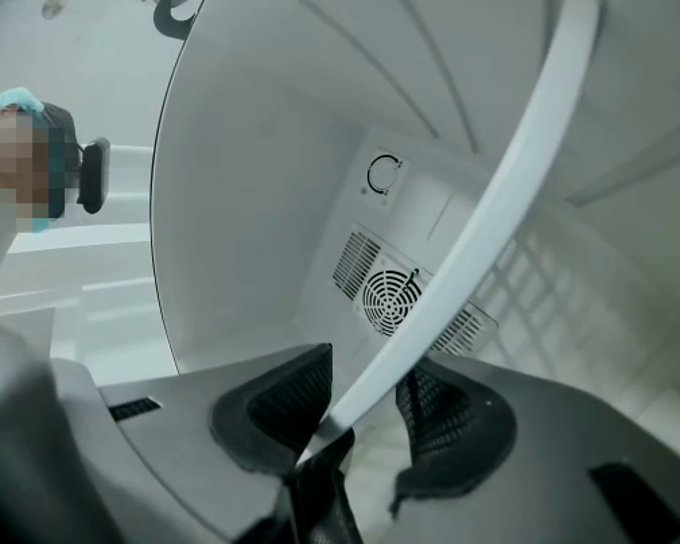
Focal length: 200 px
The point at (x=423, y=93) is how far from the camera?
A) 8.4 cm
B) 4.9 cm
A)

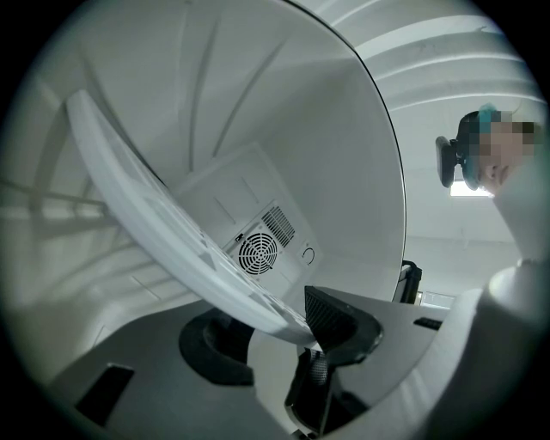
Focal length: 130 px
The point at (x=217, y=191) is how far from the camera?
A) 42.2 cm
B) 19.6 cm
B)

